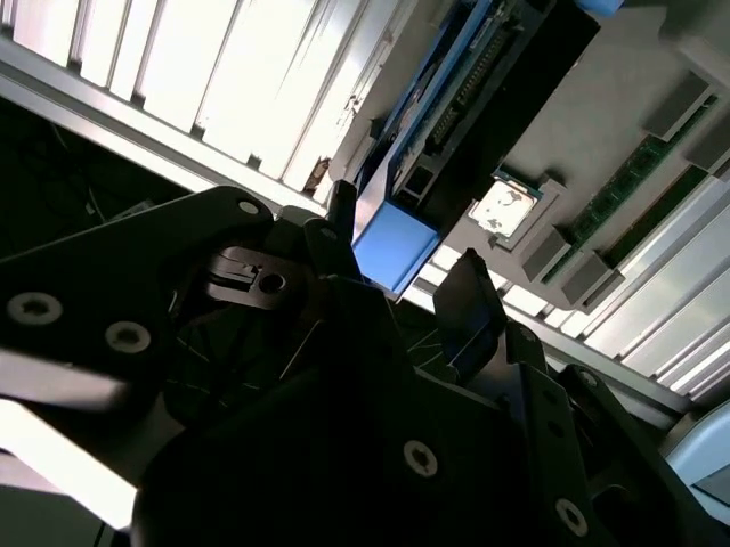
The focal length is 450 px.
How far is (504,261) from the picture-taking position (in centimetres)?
31.1

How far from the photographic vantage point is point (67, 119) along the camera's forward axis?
28.5cm

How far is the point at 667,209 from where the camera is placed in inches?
11.00

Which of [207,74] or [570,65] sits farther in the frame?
[207,74]

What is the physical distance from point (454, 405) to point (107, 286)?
0.065 meters

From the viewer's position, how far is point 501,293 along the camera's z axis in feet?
1.107

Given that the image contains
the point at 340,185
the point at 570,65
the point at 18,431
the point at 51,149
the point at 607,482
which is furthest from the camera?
the point at 51,149

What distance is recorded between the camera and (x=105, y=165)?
116.7cm

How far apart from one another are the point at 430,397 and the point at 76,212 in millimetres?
1410

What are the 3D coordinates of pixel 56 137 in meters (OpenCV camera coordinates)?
(-0.781, -0.341, 1.134)

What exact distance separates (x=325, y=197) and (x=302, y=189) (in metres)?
0.016

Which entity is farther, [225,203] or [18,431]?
[225,203]

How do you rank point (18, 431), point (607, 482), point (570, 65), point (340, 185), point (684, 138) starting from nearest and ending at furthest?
1. point (18, 431)
2. point (607, 482)
3. point (570, 65)
4. point (340, 185)
5. point (684, 138)

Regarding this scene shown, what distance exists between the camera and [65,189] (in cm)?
120.0

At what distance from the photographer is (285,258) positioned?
106 mm

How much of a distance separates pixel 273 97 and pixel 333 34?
2.03 inches

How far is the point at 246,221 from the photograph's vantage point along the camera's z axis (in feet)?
0.334

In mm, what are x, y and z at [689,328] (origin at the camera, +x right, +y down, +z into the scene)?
(251, 44, 344)

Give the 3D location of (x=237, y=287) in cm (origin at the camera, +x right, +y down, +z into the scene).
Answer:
(-2.8, 0.4, 10.1)

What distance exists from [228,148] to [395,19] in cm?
12.9

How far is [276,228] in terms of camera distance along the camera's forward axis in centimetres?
11.2

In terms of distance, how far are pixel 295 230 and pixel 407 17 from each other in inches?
7.70
